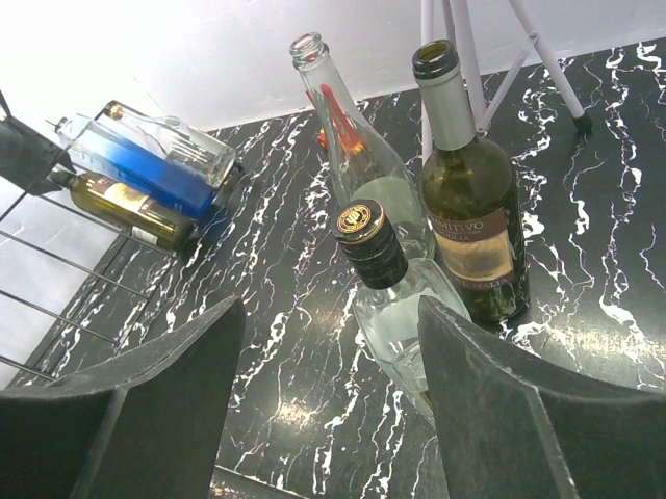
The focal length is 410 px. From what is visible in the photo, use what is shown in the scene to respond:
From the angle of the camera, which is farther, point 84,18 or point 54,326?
point 84,18

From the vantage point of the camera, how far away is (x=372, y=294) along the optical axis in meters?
0.24

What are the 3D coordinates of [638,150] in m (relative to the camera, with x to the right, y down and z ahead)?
(0.373, -0.127, 0.493)

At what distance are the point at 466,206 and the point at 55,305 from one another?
889 mm

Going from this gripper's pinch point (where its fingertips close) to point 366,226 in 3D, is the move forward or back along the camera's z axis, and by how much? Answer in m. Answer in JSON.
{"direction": "forward", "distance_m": 0.052}

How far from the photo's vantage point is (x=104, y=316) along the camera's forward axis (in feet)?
2.44

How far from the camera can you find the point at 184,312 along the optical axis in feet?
2.15

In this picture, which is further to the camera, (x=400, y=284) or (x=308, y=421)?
(x=308, y=421)

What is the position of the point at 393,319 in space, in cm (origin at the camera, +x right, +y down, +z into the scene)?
(3.5, 3.9, 24.0)

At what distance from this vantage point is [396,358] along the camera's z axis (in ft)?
0.82

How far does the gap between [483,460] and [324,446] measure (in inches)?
14.98

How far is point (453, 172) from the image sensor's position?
30.4 cm

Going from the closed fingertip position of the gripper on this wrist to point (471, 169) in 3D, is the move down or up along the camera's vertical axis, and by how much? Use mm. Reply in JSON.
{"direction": "up", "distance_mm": 81}

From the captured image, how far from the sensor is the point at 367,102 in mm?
825

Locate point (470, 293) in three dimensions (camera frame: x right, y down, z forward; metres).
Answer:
(0.135, 0.039, 0.402)

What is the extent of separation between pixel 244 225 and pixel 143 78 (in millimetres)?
564

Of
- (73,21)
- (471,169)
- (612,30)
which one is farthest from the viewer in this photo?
(73,21)

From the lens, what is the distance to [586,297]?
411 mm

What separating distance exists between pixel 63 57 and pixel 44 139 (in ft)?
1.21

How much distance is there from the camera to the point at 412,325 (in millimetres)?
241

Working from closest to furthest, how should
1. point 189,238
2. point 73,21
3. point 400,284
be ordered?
point 400,284
point 189,238
point 73,21

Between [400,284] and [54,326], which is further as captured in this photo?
[54,326]

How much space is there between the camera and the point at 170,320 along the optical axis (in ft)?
2.17

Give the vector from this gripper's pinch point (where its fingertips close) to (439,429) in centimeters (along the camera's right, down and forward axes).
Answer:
(3.3, 3.3, -2.8)

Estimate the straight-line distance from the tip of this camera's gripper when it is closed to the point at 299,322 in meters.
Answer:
0.41

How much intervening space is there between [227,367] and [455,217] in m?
0.24

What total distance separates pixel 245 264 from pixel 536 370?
2.012 feet
